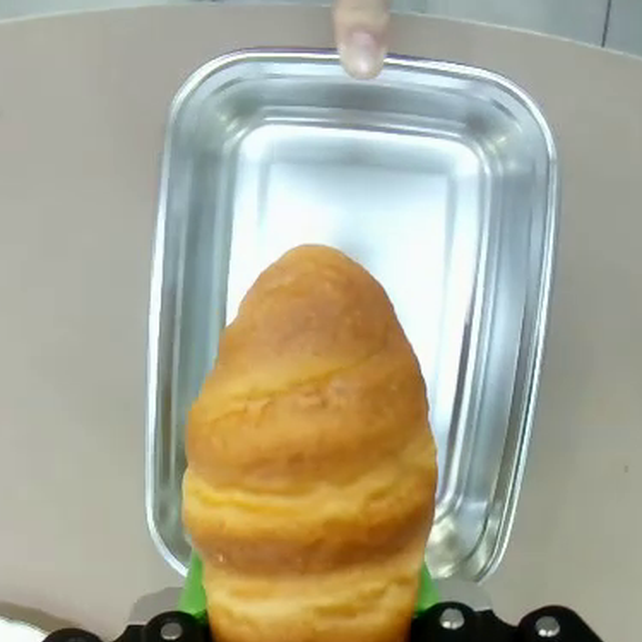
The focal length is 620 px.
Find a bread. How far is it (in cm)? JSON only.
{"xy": [309, 475], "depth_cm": 9.8}
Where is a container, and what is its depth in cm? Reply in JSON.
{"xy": [514, 113], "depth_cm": 17.8}
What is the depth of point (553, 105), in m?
0.221
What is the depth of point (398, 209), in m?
0.235
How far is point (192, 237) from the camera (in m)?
0.209
